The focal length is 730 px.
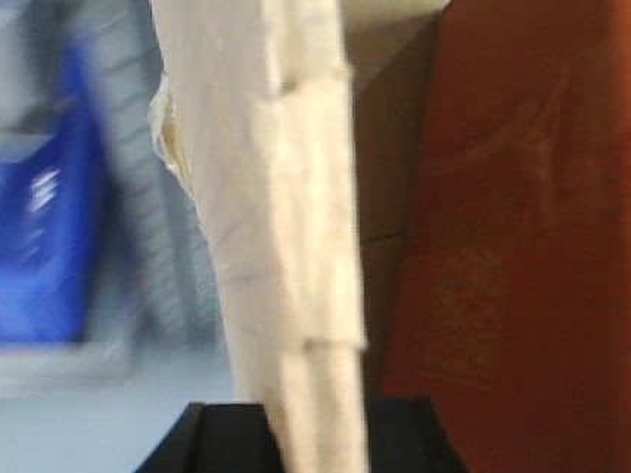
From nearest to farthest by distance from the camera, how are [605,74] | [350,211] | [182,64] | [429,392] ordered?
1. [350,211]
2. [182,64]
3. [605,74]
4. [429,392]

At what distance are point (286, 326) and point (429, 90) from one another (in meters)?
0.229

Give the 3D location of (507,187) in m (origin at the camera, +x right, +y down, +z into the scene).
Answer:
(0.061, -0.016, 0.234)

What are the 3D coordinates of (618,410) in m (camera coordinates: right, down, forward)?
(0.068, 0.039, 0.165)

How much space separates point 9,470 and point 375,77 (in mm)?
971

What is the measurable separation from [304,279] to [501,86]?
18.6 cm

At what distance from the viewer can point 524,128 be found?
0.230 m

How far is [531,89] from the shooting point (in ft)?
0.743

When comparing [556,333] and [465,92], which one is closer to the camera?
[556,333]

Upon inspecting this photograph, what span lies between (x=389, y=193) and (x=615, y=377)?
0.454 ft

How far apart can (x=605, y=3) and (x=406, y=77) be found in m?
0.105

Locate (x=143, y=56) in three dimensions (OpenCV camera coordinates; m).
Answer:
(-0.134, -0.141, 0.566)

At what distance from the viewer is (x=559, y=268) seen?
20.3cm

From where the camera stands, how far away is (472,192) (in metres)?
0.253

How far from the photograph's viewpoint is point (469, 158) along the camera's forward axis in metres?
0.258

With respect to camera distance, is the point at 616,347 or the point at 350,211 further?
the point at 616,347

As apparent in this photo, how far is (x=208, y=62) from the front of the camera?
0.383 ft

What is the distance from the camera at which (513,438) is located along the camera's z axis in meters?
0.206

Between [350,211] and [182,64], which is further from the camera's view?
[182,64]

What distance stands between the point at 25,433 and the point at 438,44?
946 millimetres

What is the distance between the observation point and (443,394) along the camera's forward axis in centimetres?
24.4

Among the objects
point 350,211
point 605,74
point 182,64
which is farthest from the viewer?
point 605,74

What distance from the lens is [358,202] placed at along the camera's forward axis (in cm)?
28.4
